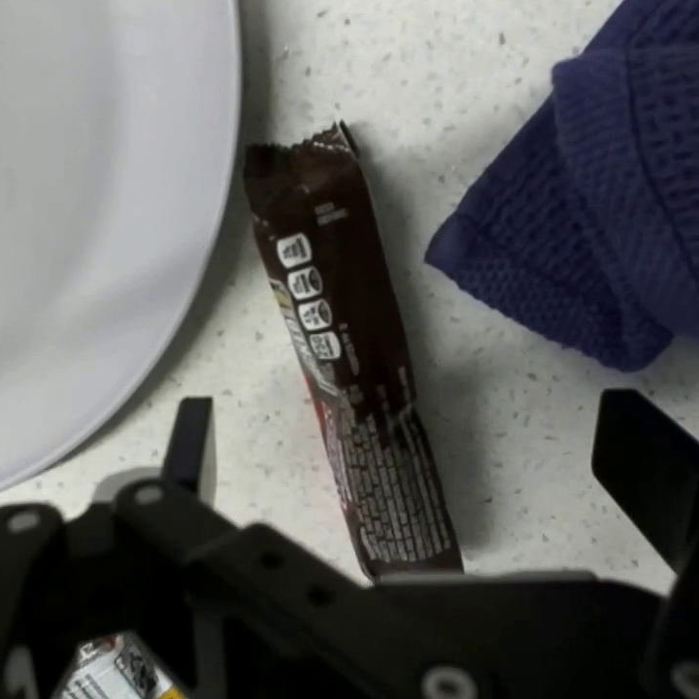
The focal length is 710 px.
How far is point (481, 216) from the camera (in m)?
0.191
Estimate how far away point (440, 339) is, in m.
0.209
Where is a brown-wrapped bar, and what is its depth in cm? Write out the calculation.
Location: (357, 369)
Endpoints: (302, 372), (408, 345)
Span in the image = √((408 − 302)² + (372 − 345)²) = 109 px
Real span ≈ 2.9 cm
Depth = focal length × real span / span in the image = 710 × 2.9 / 109 = 18.9 cm
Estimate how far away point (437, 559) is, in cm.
20.4
